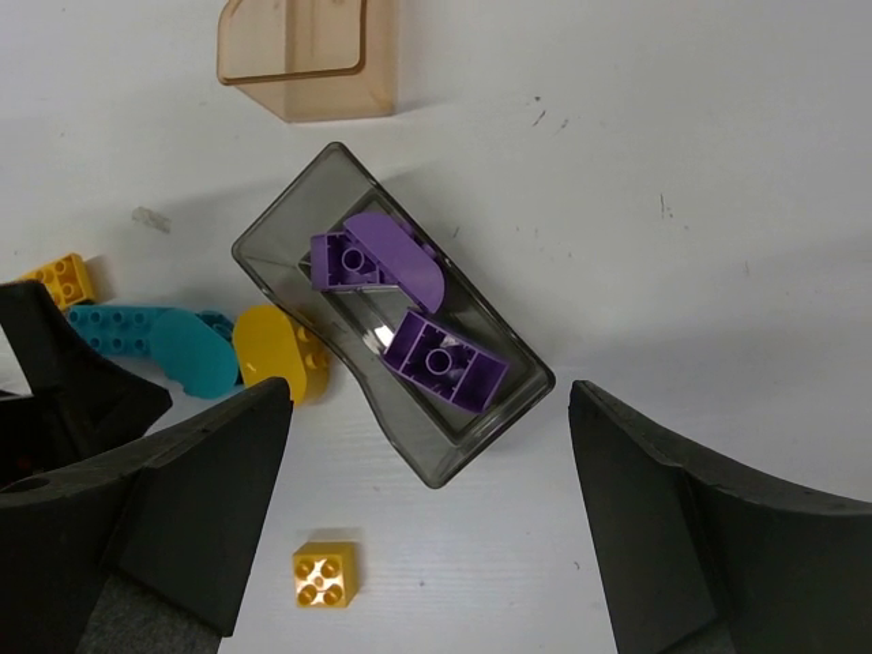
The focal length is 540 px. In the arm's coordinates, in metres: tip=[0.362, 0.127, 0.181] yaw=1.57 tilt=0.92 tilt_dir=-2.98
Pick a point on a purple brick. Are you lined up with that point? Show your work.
Purple brick: pixel (440, 361)
Where the gripper would land if lowered vertically: (491, 368)
Gap right in the image ≈ -0.026 m
Gap up in the image ≈ 0.003 m
Image right, in the arm's axes = (cos(yaw), sin(yaw)) = (cos(1.57), sin(1.57)) = (0.001, 1.000)
Image up, in the arm's axes = (-sin(yaw), cos(yaw)) = (-1.000, 0.001)
Move = gap right · image right + gap up · image up = -0.026 · (0.001, 1.000) + 0.003 · (-1.000, 0.001) = (-0.003, -0.026) m
Goal = tip + move = (0.362, 0.127) + (-0.003, -0.026) = (0.359, 0.101) m
Length of the move = √((-0.003)² + (-0.026)²) = 0.026 m
Lined up (within 0.02 m)? 0.026 ≥ 0.02, so no
